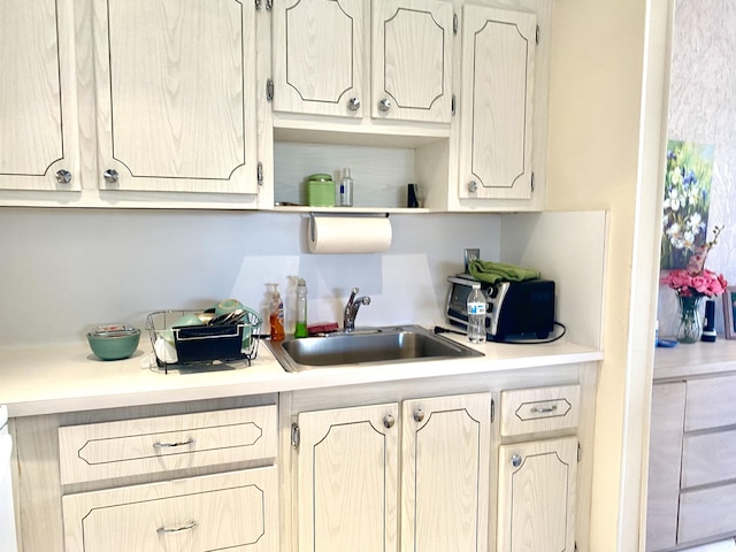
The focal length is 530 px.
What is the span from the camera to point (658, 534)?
6.47 ft

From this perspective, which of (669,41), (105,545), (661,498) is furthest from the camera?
(661,498)

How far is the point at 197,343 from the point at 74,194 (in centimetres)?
55

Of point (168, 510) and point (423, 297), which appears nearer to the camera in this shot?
point (168, 510)

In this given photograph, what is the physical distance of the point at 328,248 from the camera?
191cm

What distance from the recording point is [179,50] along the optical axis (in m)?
1.56

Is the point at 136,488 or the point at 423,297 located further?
the point at 423,297

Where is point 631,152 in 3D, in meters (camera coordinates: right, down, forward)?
(0.83, -0.39, 1.67)

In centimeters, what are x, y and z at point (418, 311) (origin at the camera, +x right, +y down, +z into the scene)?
(21, 15, 224)

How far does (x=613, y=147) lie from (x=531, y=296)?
0.57 meters

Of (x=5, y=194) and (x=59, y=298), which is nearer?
(x=5, y=194)

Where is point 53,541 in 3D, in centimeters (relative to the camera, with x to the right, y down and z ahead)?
(-78, 66, 132)

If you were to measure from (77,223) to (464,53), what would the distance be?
146 centimetres

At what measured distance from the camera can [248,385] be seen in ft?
4.70

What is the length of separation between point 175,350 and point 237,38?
949 millimetres

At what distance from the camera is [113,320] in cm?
185

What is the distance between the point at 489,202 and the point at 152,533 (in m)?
1.51

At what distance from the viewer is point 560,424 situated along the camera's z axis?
5.89 feet

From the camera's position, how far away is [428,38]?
72.0 inches

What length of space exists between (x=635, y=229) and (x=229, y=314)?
1.29m

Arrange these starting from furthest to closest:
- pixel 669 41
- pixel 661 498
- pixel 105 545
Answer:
pixel 661 498 → pixel 669 41 → pixel 105 545

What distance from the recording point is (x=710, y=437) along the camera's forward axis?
6.63 ft

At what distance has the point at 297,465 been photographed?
4.97 feet
